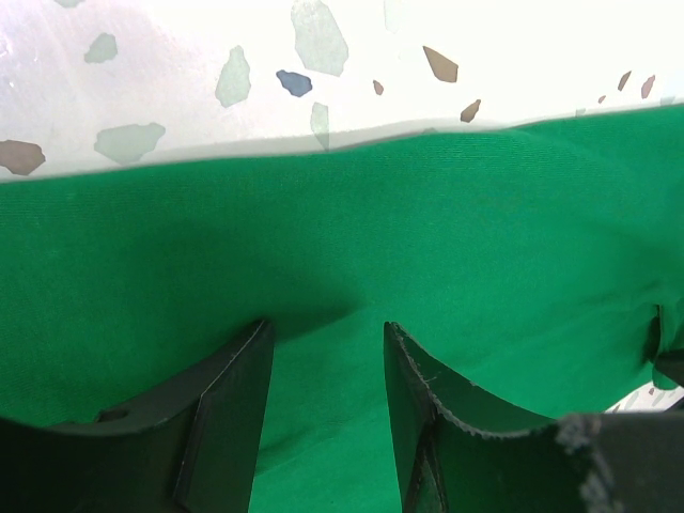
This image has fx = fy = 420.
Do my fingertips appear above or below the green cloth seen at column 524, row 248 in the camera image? Below.
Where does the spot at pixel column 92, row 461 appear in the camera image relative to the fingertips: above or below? Below.
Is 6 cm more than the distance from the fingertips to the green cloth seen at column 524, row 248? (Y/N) N.
